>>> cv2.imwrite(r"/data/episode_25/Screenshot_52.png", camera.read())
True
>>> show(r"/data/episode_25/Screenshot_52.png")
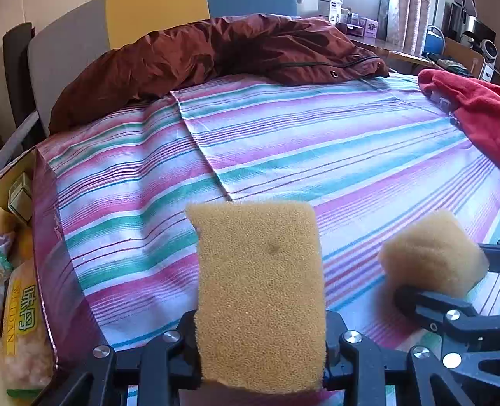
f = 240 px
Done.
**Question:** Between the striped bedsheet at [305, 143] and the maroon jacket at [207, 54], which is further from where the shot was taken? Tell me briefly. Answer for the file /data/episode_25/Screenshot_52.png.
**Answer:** The maroon jacket, by depth.

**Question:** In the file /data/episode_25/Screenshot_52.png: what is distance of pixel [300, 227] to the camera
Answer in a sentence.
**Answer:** It's 3.6 inches away.

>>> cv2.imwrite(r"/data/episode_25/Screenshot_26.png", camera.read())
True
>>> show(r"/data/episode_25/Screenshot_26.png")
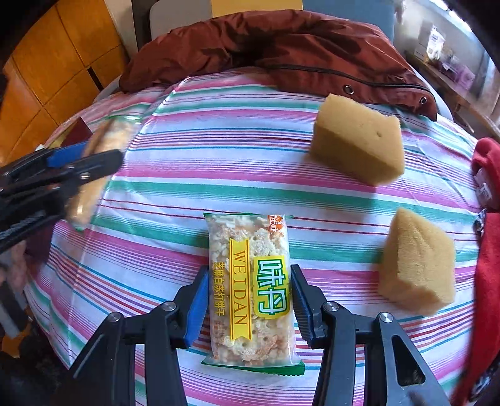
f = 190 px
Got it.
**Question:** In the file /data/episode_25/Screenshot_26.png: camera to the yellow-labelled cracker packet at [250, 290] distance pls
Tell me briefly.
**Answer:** Somewhere near 4.0 inches.

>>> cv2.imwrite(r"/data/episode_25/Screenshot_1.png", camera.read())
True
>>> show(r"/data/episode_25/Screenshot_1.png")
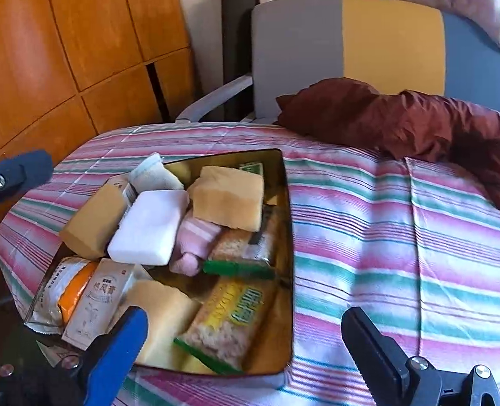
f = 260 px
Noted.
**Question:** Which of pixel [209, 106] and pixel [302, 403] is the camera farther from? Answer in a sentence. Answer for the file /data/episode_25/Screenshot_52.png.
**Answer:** Pixel [209, 106] is deeper.

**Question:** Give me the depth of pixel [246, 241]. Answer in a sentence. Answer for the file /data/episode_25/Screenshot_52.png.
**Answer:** Pixel [246, 241] sits about 3.5 inches away.

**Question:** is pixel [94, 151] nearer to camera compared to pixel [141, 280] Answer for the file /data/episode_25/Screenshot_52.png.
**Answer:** nope

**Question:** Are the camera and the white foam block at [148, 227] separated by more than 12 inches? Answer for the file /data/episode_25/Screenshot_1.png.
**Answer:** nope

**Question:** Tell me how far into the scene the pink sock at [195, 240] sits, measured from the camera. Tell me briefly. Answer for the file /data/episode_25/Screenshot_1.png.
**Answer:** About 9.2 inches from the camera.

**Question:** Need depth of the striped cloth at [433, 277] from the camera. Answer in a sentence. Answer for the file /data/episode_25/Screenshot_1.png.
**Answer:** I'd estimate 8.1 inches.

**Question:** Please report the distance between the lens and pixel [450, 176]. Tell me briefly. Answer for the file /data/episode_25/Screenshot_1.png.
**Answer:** Close to 12.9 inches.

